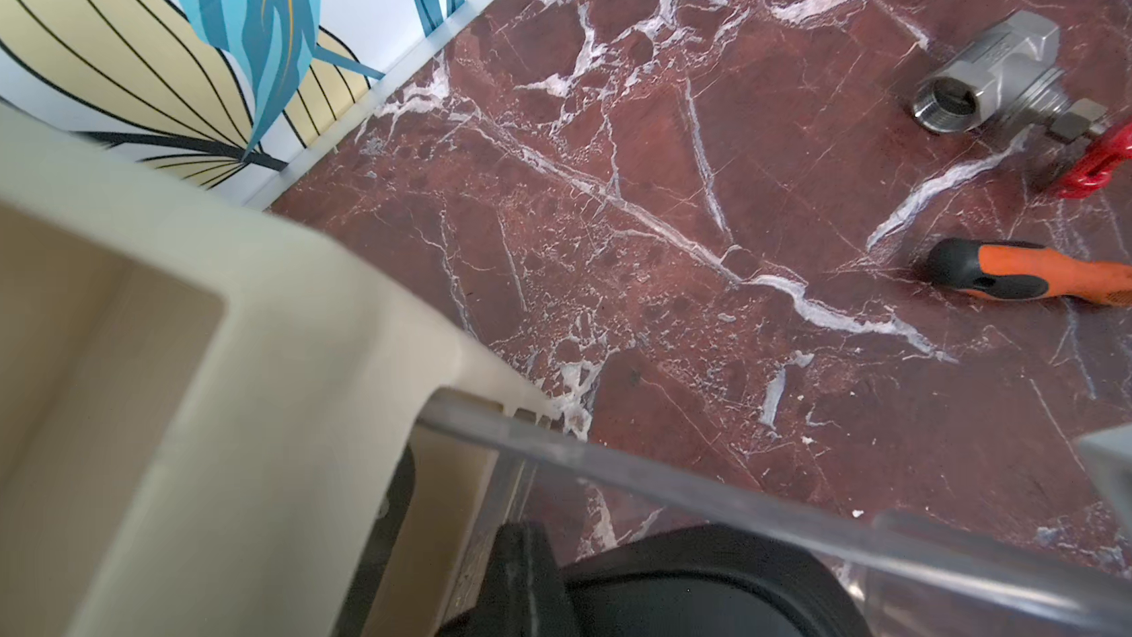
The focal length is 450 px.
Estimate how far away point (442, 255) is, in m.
0.32
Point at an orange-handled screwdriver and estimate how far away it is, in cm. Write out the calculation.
Location: (1047, 276)
Endpoints: (1038, 298), (1042, 247)
Apparent size = sqrt((1042 - 1038)**2 + (298 - 247)**2) = 51 px
True size ~ 2.5 cm
Depth = focal length * true size / apparent size = 450 * 2.5 / 51 = 22.1 cm
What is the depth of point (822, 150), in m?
0.30
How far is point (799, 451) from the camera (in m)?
0.26
